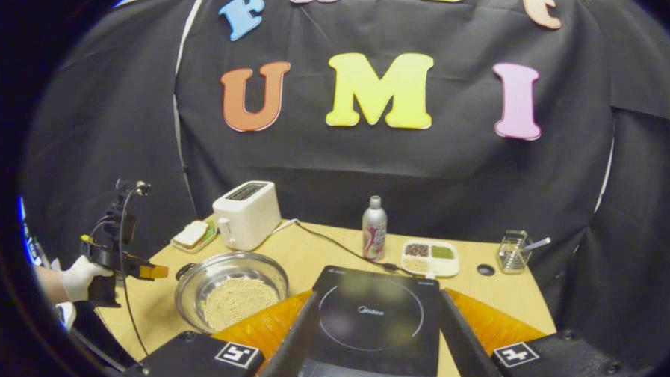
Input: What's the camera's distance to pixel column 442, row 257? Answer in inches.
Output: 22.7 in
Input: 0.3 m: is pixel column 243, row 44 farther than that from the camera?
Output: yes
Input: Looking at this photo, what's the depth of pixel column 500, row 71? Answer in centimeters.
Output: 54.9 cm
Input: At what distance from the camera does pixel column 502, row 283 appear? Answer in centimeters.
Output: 44.6 cm
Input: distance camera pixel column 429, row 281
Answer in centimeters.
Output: 45.4 cm
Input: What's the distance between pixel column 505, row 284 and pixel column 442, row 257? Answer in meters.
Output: 0.196 m
